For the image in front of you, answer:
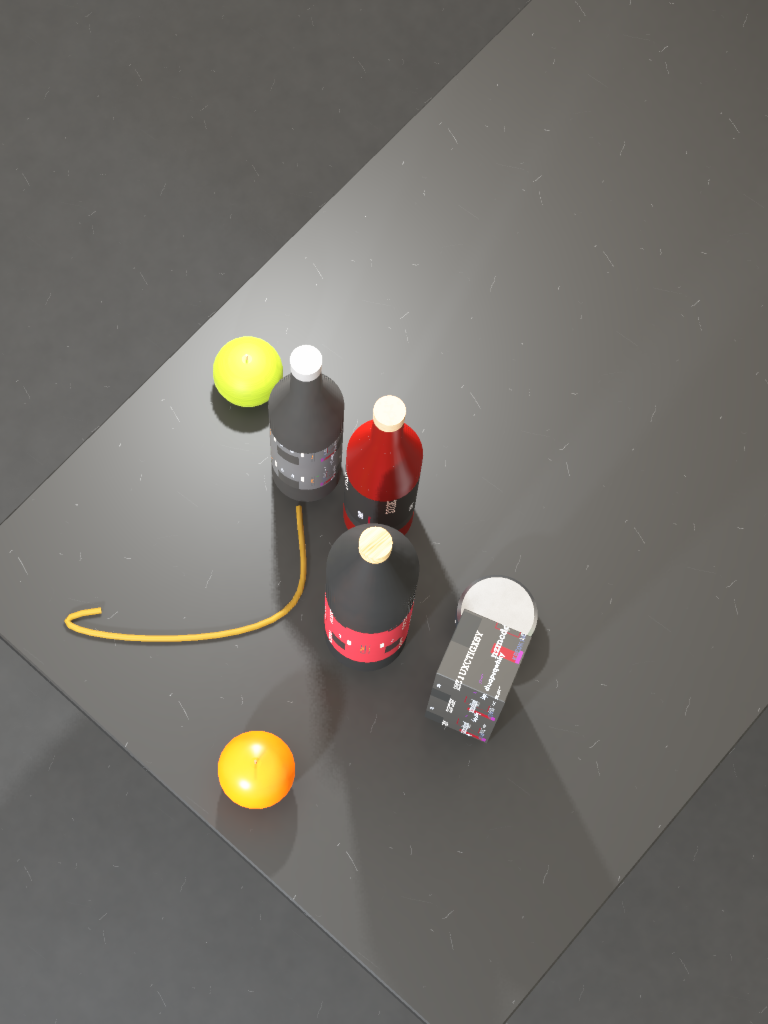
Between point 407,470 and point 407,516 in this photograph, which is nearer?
point 407,470

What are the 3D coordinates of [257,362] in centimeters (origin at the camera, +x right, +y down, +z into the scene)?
(-13.5, -16.0, 199.3)

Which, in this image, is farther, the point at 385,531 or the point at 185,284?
the point at 185,284

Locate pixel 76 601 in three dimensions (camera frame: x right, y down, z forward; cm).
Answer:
(-32.6, 9.5, 197.3)

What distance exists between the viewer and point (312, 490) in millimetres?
1985

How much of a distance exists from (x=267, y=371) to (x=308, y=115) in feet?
3.459

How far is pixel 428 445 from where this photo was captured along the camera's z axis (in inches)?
80.50

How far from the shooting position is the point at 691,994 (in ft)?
8.301

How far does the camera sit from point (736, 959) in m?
2.547

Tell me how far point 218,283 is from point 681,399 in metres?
0.989

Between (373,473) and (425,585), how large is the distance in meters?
0.220

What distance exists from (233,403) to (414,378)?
20.5cm

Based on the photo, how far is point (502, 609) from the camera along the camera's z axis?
1952 millimetres

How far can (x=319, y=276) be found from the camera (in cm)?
210.4

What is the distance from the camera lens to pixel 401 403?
5.692ft

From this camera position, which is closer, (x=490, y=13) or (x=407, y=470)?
(x=407, y=470)

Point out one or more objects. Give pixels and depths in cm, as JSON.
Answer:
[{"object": "bottle", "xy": [306, 429], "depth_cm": 183.0}]

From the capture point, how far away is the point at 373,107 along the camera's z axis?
2947 millimetres
